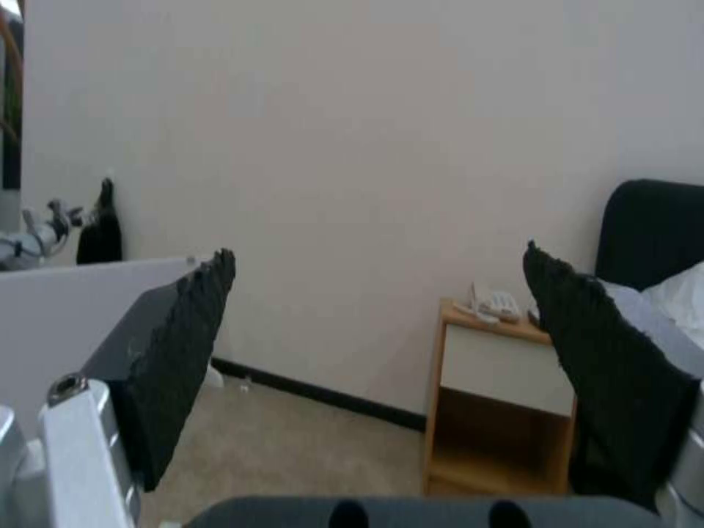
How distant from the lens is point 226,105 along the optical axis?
5.098 ft

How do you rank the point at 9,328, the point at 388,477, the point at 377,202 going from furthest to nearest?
the point at 377,202, the point at 388,477, the point at 9,328

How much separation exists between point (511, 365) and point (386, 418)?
61.4cm

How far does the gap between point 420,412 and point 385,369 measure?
189 millimetres

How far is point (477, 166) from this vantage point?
4.382 ft

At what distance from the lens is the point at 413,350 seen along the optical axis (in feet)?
4.699

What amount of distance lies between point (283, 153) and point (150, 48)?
0.757 meters

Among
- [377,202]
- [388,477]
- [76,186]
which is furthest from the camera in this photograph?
[76,186]

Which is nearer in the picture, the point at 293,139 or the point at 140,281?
the point at 140,281

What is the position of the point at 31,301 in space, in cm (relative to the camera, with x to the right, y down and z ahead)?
(-81.5, 7.2, 89.6)

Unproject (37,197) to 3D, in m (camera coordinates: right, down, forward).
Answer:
(-1.639, -0.256, 1.836)

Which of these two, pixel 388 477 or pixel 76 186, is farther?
pixel 76 186

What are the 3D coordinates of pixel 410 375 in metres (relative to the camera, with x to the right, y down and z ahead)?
(0.232, 0.341, 1.441)

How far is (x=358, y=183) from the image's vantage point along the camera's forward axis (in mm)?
1441

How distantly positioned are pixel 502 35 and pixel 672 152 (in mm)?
641

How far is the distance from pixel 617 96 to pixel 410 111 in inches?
27.81

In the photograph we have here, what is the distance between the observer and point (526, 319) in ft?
3.679

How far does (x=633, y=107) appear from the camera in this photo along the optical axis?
47.82 inches

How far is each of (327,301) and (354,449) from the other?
45.7cm

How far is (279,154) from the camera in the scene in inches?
59.49

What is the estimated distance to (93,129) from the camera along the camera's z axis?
172.9cm

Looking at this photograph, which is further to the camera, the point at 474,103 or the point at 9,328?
the point at 474,103

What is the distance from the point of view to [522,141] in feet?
4.252
